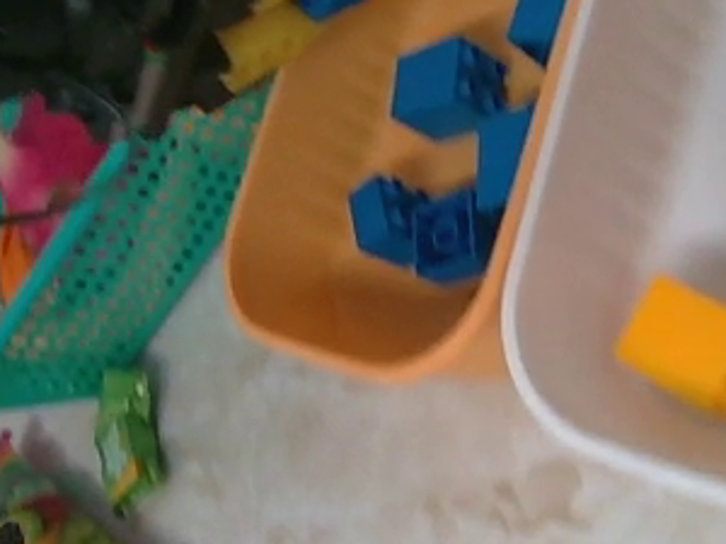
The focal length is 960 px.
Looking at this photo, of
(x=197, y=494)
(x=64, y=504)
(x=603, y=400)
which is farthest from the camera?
(x=64, y=504)

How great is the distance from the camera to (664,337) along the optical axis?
30.4cm

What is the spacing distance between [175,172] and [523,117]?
0.200 meters

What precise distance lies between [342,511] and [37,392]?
214mm

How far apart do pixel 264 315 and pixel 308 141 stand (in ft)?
0.298

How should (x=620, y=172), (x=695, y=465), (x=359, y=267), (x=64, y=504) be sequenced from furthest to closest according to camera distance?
1. (x=64, y=504)
2. (x=359, y=267)
3. (x=620, y=172)
4. (x=695, y=465)

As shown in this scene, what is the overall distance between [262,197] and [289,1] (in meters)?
0.133

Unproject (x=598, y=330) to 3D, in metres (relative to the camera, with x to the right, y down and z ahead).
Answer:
(0.084, 0.020, 0.337)

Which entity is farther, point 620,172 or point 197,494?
point 197,494

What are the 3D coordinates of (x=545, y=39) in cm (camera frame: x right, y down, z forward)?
(7.3, -9.2, 37.2)

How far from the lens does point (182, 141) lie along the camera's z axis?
476 millimetres

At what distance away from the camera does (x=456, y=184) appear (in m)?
0.431

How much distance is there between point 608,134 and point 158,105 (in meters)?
0.159

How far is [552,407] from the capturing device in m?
0.293

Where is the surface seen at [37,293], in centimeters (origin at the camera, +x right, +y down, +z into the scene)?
(-16.3, 1.0, 48.2)

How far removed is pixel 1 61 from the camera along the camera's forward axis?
262 millimetres

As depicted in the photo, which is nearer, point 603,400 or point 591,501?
point 603,400

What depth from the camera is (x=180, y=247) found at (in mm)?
535

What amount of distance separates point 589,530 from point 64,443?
15.27 inches

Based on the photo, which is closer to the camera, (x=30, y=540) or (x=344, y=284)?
(x=344, y=284)

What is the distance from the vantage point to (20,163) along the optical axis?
0.537 meters

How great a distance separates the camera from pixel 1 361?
511 mm

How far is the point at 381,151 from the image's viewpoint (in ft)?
1.550
